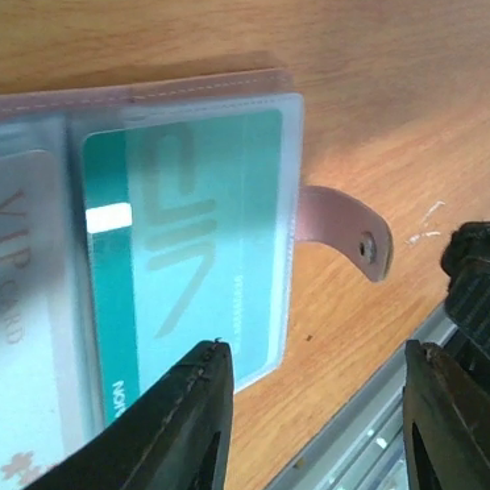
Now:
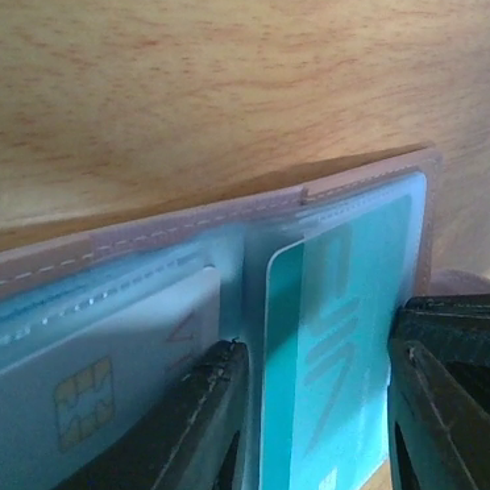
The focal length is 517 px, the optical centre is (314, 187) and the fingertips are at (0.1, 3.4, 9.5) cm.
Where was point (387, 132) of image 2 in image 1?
[228, 47]
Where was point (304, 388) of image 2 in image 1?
[147, 272]
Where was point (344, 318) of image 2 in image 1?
[196, 216]
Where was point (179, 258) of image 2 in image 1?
out of view
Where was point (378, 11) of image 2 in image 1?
out of view
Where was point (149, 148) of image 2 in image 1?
out of view
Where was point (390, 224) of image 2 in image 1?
[250, 136]
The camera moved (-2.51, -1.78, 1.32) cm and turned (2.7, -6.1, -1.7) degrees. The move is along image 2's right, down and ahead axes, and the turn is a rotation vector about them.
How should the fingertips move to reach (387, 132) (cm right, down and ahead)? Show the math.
In image 1: (228, 47)
Lens distortion: small
With the camera's turn undone = (228, 47) rotated by (-2.7, 6.1, 1.7) degrees = (288, 73)
Shift in x = 288 - 387 = -99 px
Pixels from centre = 288 - 314 = -26 px
Depth = (focal length * move right - pixels from centre * move ahead) / shift = (517 * (-2.51) - (-26) * 1.32) / (-99) = (-1297.67 - (-34.32)) / (-99) = -1263.35 / (-99) = 12.8 cm
Right of the camera = (x - centre x) * depth / focal length = (387 - 314) * 12.8 / 517 = 1.8 cm
Down from the camera = (y - centre y) * depth / focal length = (132 - 187) * 12.8 / 517 = -1.4 cm
Offset = (right, down, depth) - fingertips = (1.8, -1.4, 12.8) - (0.1, 3.4, 9.5) = (1.7, -4.8, 3.3) cm
Between the fingers? no
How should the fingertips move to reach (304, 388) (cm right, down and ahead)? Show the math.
In image 1: (147, 272)
Lens distortion: small
With the camera's turn undone = (147, 272) rotated by (-2.7, 6.1, 1.7) degrees = (202, 290)
Shift in x = 202 - 304 = -102 px
Pixels from centre = 202 - 314 = -112 px
Depth = (focal length * move right - pixels from centre * move ahead) / shift = (517 * (-2.51) - (-112) * 1.32) / (-102) = (-1297.67 - (-147.84)) / (-102) = -1149.83 / (-102) = 11.3 cm
Right of the camera = (x - centre x) * depth / focal length = (304 - 314) * 11.3 / 517 = -0.2 cm
Down from the camera = (y - centre y) * depth / focal length = (388 - 187) * 11.3 / 517 = 4.4 cm
Offset = (right, down, depth) - fingertips = (-0.2, 4.4, 11.3) - (0.1, 3.4, 9.5) = (-0.3, 1.0, 1.8) cm
Between the fingers? maybe
